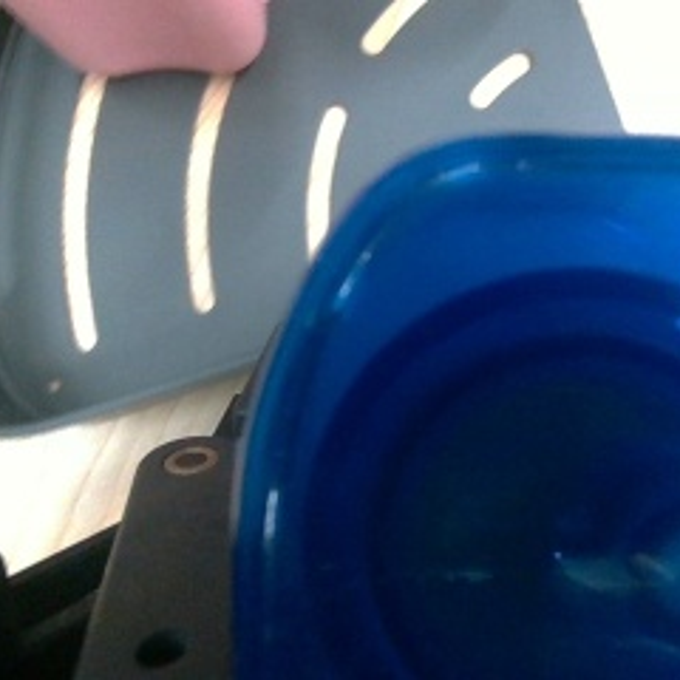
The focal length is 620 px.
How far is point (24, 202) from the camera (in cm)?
20.2
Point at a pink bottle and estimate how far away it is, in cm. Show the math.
Pixel: (117, 35)
Edges: (41, 38), (264, 38)
Size in the image = 264 - 41 = 223 px
True size ~ 6.2 cm
Distance = focal length * true size / size in the image = 620 * 6.2 / 223 = 17.2 cm
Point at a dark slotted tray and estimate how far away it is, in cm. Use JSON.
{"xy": [9, 372], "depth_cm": 19.8}
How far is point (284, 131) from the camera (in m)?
0.206
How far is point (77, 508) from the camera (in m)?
0.200
